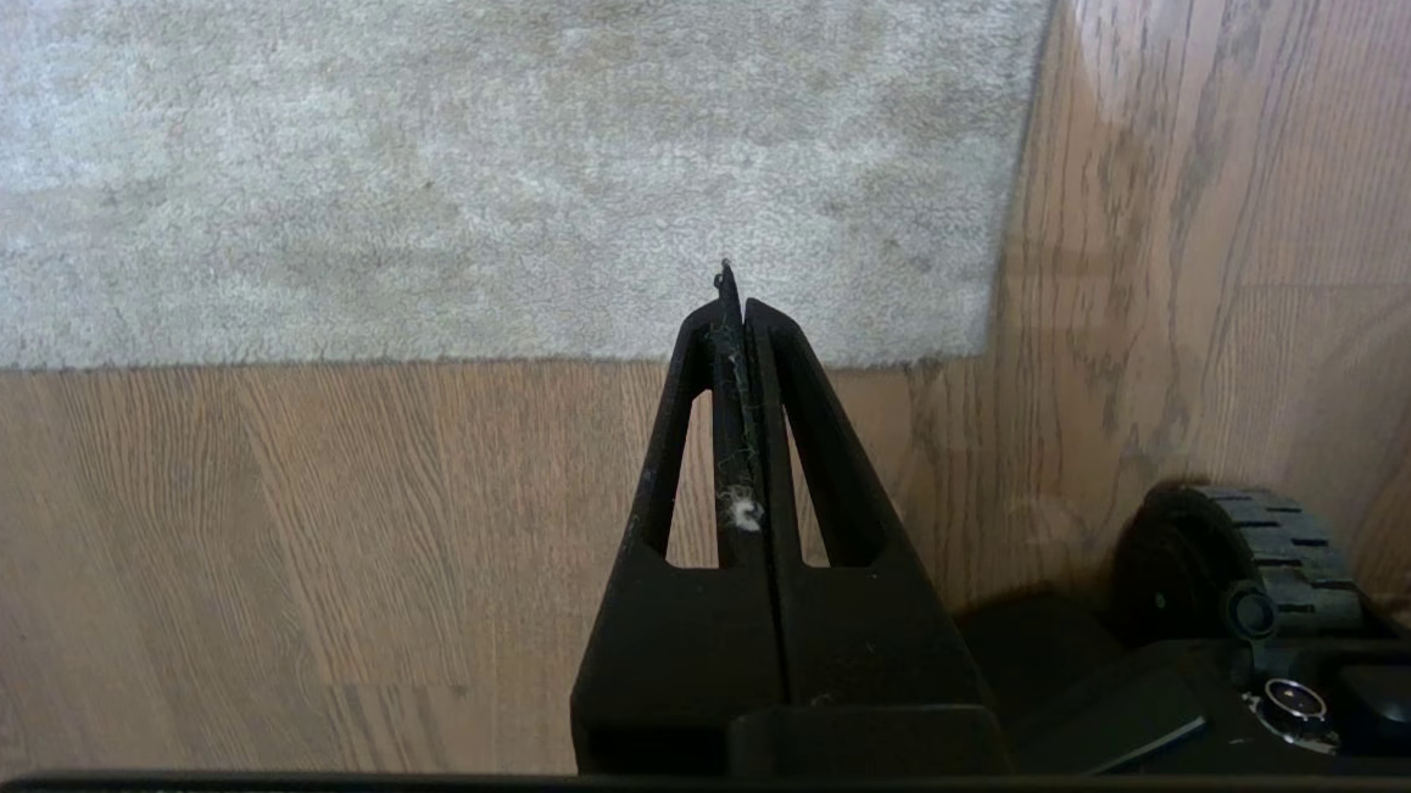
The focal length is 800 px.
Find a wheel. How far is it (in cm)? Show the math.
Location: (1220, 545)
Edges: (1114, 565), (1341, 556)
Size in the image = sqrt((1341 - 1114)^2 + (565 - 556)^2) = 227 px
Physical size ≈ 14.1 cm
Depth = focal length * physical size / size in the image = 800 * 14.1 / 227 = 49.7 cm
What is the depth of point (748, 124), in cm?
43.6
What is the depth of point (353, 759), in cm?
65.0
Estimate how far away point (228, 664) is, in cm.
61.9
